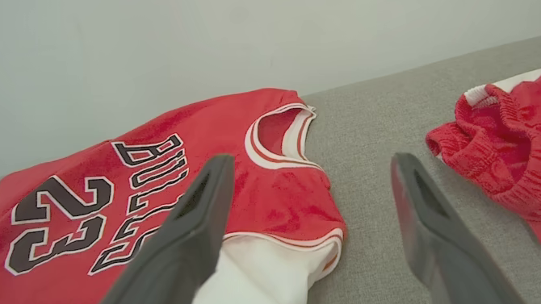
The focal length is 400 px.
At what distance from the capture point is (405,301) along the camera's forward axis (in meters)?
0.221

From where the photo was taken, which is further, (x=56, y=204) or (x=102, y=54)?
(x=102, y=54)

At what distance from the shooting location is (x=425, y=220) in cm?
8.1

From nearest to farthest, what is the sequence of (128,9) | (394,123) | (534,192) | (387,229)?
(534,192)
(387,229)
(394,123)
(128,9)

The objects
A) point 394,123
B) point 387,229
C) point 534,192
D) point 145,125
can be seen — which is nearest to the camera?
point 534,192

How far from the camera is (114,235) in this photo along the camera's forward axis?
0.343 meters

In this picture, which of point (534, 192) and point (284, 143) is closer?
point (534, 192)

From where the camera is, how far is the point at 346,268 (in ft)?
0.818

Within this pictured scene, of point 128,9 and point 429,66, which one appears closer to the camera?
point 429,66

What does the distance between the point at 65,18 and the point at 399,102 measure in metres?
0.515

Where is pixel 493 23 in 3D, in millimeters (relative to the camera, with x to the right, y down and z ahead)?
(347, -200, 565)

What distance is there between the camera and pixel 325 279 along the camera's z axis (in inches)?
9.82

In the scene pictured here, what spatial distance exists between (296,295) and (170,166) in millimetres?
217

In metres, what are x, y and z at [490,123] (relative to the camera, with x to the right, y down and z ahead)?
(0.163, -0.020, 0.275)

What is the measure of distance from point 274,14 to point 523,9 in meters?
0.385

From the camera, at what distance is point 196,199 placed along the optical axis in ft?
0.309

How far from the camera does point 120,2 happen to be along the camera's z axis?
600 mm

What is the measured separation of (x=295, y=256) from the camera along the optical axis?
23.7 centimetres

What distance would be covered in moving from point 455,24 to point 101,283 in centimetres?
56.6

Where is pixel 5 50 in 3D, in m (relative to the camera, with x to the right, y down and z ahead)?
(-0.412, -0.160, 0.658)

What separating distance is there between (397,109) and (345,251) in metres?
0.181

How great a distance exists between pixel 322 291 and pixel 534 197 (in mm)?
134

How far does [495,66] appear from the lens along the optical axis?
0.406 meters
